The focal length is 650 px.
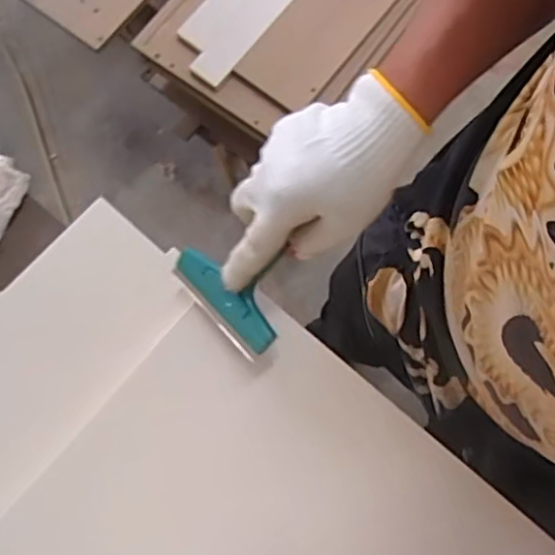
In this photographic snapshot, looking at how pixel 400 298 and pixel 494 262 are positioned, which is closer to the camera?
pixel 494 262

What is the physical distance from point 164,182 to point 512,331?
3.679 feet

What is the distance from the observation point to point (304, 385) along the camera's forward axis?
1.802ft

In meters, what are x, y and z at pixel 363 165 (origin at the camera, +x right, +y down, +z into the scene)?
(0.056, -0.074, 0.418)

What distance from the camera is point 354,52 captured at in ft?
3.527

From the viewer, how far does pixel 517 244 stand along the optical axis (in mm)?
352

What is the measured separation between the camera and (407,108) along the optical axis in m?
0.416

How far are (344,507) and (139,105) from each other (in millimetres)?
1119

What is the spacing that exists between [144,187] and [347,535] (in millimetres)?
1017

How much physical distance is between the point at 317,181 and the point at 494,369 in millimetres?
163

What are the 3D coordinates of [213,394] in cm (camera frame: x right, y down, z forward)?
(-5.3, 9.7, 55.9)

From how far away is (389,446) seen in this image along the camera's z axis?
0.526m

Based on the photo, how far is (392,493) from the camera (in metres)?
0.521

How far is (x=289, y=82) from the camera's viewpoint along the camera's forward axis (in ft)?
3.495

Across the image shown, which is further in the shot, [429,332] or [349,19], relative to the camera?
[349,19]

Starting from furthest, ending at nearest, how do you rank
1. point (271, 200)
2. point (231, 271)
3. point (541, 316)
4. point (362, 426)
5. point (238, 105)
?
point (238, 105) → point (362, 426) → point (231, 271) → point (271, 200) → point (541, 316)

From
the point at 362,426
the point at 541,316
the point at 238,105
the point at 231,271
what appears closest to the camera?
the point at 541,316

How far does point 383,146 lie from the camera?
1.373ft

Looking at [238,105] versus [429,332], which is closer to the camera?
[429,332]

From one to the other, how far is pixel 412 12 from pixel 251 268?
0.809m

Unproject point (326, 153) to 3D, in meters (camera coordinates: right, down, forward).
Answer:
(0.033, -0.082, 0.420)

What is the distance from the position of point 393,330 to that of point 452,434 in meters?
0.109

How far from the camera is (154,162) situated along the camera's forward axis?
4.700 ft
